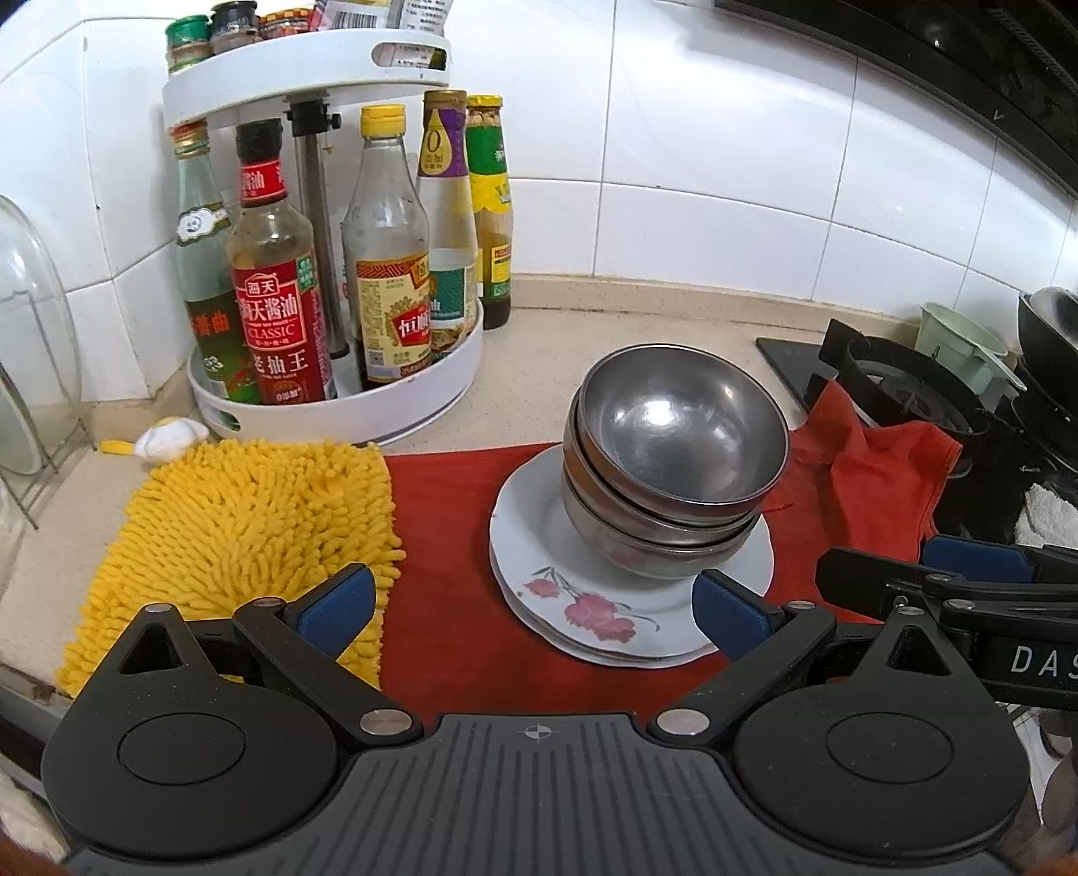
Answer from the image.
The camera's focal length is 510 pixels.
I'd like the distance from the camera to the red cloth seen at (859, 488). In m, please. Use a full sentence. The estimated depth of the red cloth seen at (859, 488) from the camera is 0.355m.
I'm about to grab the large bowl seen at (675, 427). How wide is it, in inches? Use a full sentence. The physical width of the large bowl seen at (675, 427) comes out to 4.3in.
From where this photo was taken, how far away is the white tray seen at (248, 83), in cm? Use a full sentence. The z-distance from the camera to the white tray seen at (248, 83) is 21.4cm.
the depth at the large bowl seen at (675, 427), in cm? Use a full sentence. The camera sees the large bowl seen at (675, 427) at a depth of 26.9cm.
